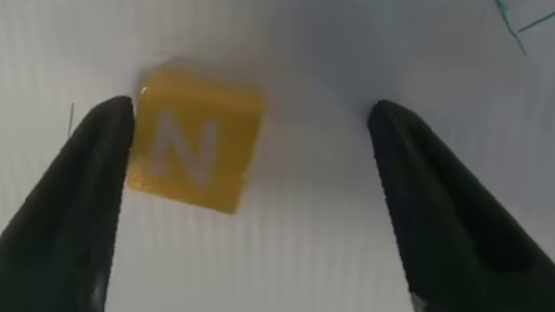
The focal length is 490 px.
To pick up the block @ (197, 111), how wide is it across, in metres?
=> About 0.031 metres.
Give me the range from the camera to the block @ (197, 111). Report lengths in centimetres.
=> About 12.3 centimetres.
